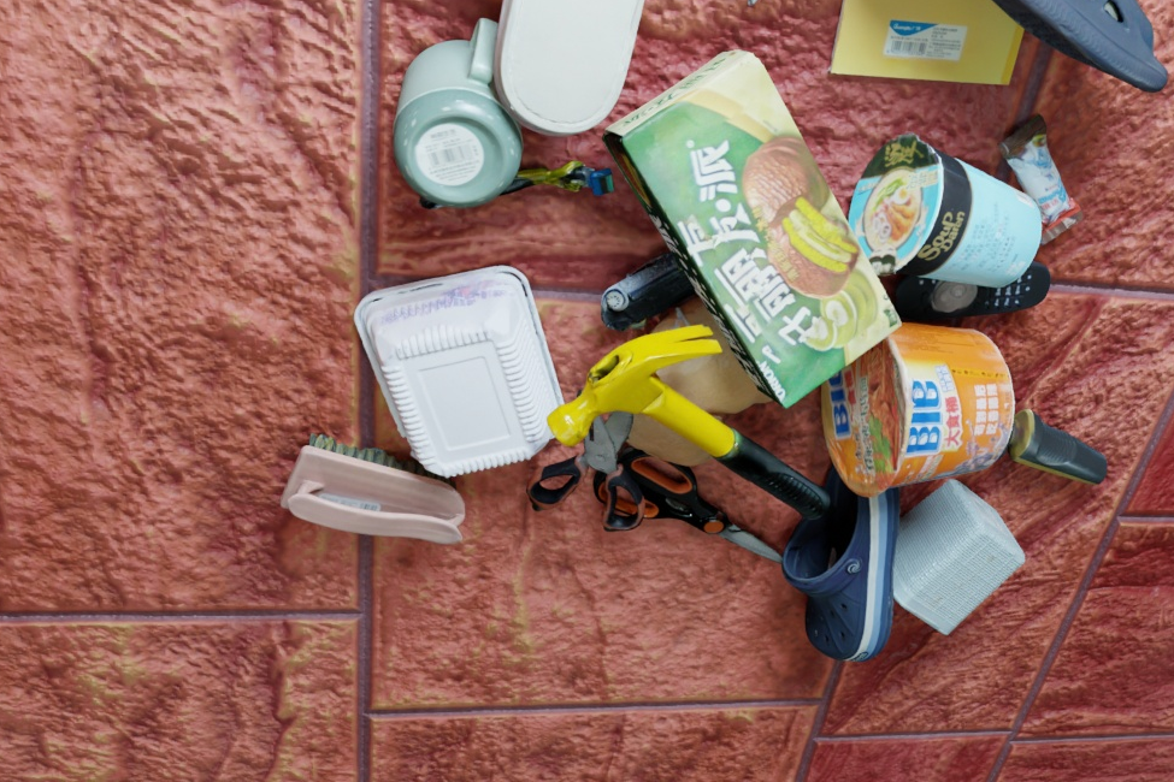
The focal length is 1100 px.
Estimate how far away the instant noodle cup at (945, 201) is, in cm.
85.6
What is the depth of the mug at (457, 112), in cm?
73.0
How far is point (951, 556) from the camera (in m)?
1.024
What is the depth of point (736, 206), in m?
0.774
